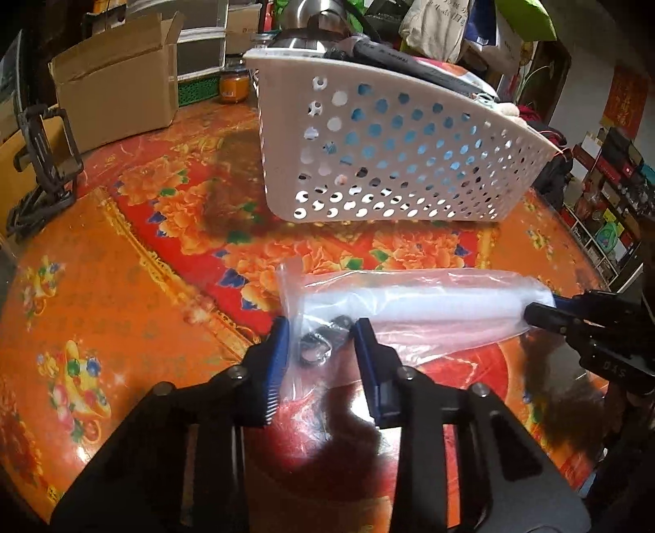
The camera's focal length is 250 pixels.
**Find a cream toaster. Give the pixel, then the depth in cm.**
I don't see the cream toaster anywhere in the frame.

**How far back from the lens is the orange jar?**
I'd say 37.1 centimetres.

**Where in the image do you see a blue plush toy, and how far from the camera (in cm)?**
No blue plush toy in view, so I can't say.

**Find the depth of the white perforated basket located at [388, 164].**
It's roughly 14.8 centimetres from the lens.

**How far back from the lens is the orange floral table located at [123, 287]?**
I'd say 13.7 centimetres.

